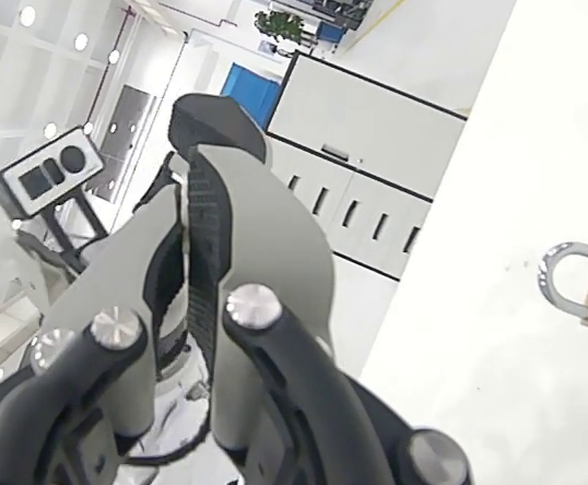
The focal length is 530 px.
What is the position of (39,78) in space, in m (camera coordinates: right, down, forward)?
(-2.627, -1.758, 5.055)

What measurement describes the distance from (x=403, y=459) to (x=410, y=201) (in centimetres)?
206.1

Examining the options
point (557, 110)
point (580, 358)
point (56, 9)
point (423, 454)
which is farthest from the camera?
point (56, 9)

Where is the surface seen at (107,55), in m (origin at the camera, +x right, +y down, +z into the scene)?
(-2.230, -2.353, 6.088)

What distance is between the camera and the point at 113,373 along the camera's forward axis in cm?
8.0

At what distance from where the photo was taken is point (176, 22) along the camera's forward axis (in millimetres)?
6098

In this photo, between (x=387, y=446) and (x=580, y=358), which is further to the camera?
(x=580, y=358)

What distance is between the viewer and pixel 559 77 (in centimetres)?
48.6

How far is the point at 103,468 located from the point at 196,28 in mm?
6670

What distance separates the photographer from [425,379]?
0.54m

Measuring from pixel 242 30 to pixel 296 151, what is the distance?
455.8 centimetres

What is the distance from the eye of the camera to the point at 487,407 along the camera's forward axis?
43.0 cm

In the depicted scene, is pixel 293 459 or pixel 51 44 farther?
pixel 51 44

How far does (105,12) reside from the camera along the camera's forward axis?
5.85 metres

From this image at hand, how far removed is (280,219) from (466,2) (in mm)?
3584

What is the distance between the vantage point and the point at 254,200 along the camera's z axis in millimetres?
107

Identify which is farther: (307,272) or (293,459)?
(307,272)

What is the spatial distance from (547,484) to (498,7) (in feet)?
9.41

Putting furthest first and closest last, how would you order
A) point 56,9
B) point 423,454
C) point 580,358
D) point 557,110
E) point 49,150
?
point 56,9
point 557,110
point 580,358
point 49,150
point 423,454

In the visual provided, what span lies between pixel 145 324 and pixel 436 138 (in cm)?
211.9

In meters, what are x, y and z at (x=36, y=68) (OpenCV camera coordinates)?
(-2.623, -1.837, 4.961)

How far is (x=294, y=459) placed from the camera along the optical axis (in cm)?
8.0

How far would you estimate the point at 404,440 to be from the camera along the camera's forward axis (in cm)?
8.2
